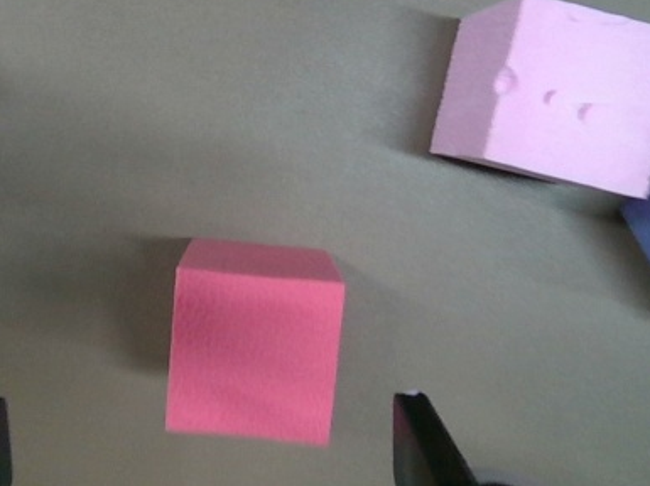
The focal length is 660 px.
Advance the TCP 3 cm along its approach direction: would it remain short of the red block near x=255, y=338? Yep
